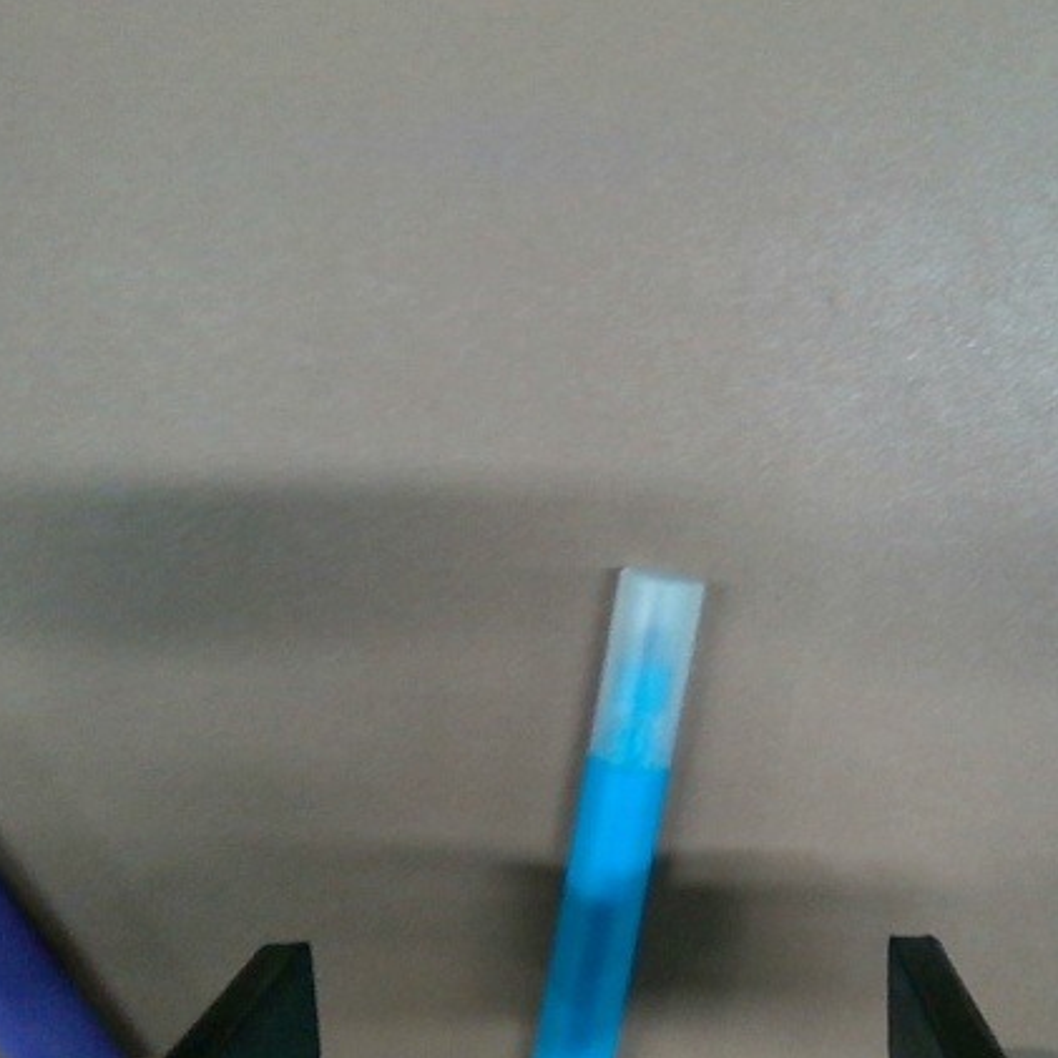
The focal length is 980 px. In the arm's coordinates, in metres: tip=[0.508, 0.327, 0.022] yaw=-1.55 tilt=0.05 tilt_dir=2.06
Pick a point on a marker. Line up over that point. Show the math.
Marker: pixel (611, 863)
Where the gripper would land: (611, 914)
Error right in the image ≈ 0.000 m
Error up in the image ≈ 0.010 m
Image right, in the arm's axes = (cos(yaw), sin(yaw)) = (cos(-1.55), sin(-1.55)) = (0.021, -1.000)
Image up, in the arm's axes = (-sin(yaw), cos(yaw)) = (1.000, 0.021)
Move = error right × image right + error up × image up = 0.000 × (0.021, -1.000) + 0.010 × (1.000, 0.021) = (0.010, 0.000) m
Goal = tip + move = (0.508, 0.327) + (0.010, 0.000) = (0.518, 0.327) m
Distance to move = √(0.010² + 0.000²) = 0.010 m
Already lined up (within 0.02 m)? 0.010 < 0.02, so yes
